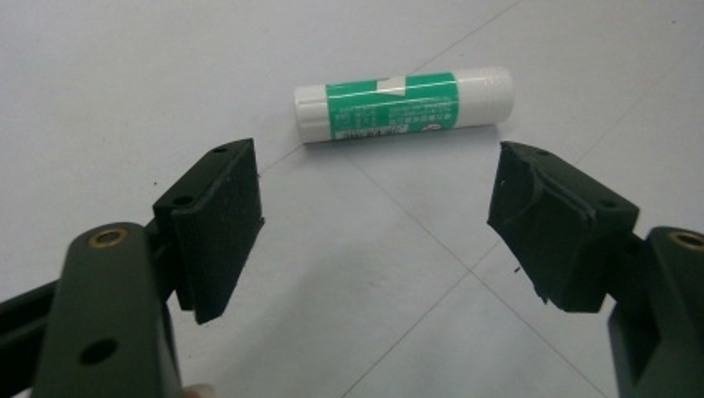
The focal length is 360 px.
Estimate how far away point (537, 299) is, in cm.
13.5
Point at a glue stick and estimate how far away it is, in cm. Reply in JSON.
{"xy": [460, 98], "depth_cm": 15.8}
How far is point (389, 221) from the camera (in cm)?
15.2
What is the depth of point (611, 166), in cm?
16.2
